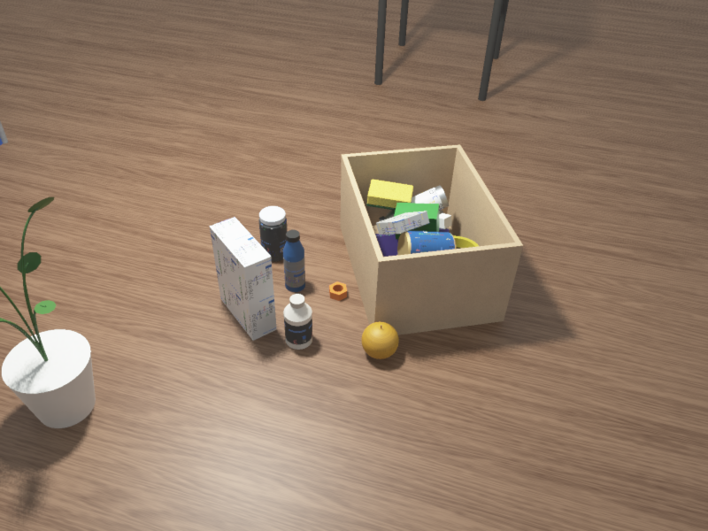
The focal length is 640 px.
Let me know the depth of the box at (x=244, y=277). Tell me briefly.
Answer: The z-distance from the camera to the box at (x=244, y=277) is 1.25 m.
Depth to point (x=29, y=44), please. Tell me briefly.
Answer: Along the camera's viewing axis, point (x=29, y=44) is 2.51 m out.
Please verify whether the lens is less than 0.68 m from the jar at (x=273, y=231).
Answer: No
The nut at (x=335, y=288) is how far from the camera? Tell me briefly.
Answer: Seen from the camera, the nut at (x=335, y=288) lies at a depth of 1.48 m.
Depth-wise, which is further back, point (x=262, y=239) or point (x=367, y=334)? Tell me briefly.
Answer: Ranking point (x=262, y=239) and point (x=367, y=334) by depth, the farther comes out as point (x=262, y=239).
